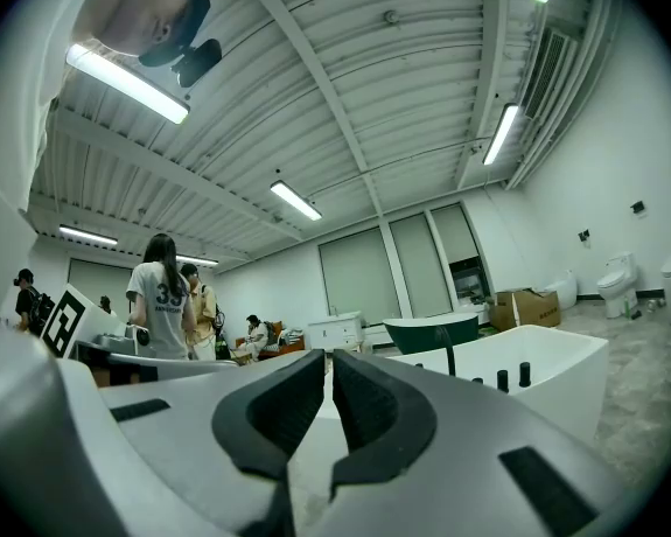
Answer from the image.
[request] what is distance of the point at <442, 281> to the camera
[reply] 321.7 cm
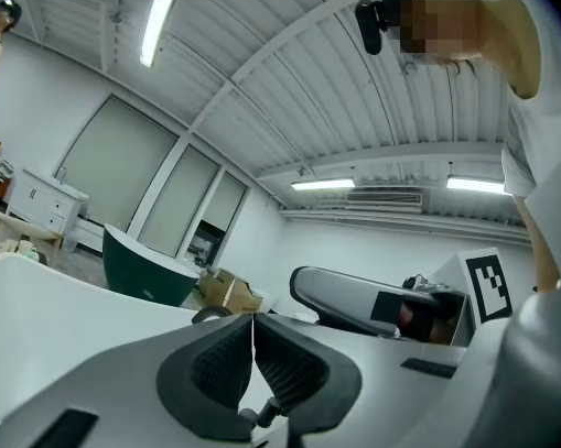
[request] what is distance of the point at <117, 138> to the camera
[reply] 180.3 cm
